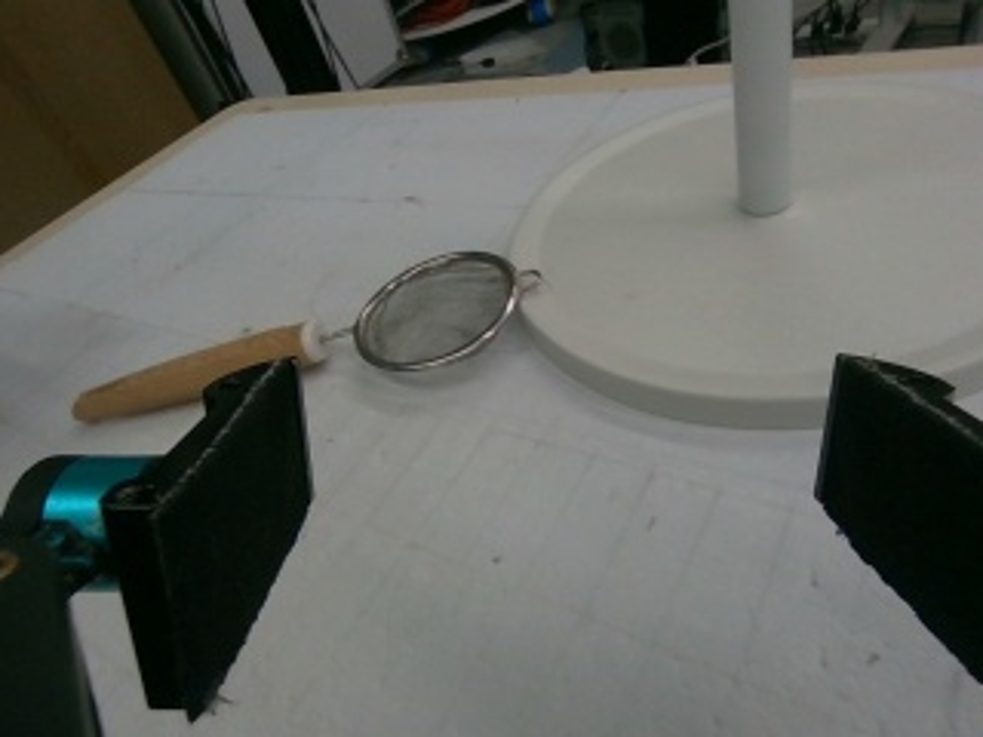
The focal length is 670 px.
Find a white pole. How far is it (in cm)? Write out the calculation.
Location: (760, 69)
Opposite edges: (735, 109), (787, 109)
Size in the image = 787 - 735 = 52 px
True size: about 1.7 cm
Depth = focal length * true size / size in the image = 670 * 1.7 / 52 = 21.9 cm
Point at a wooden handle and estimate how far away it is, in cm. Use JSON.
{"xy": [167, 385], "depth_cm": 28.4}
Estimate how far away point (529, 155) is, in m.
0.376
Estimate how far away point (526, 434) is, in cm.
22.1
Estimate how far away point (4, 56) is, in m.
1.605
